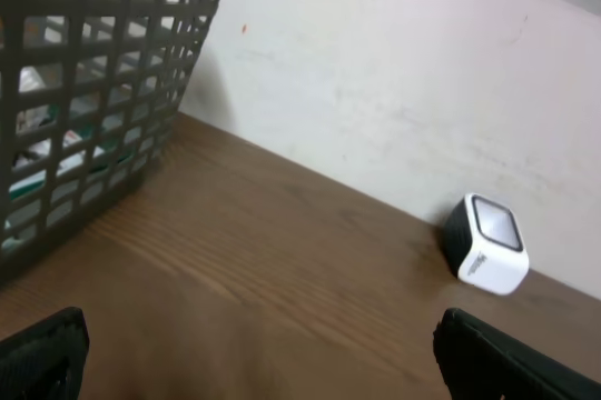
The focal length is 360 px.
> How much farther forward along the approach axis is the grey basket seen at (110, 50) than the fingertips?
16.7 cm
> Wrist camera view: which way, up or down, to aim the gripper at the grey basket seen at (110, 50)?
Up
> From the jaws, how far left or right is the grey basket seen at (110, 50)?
9.3 cm left
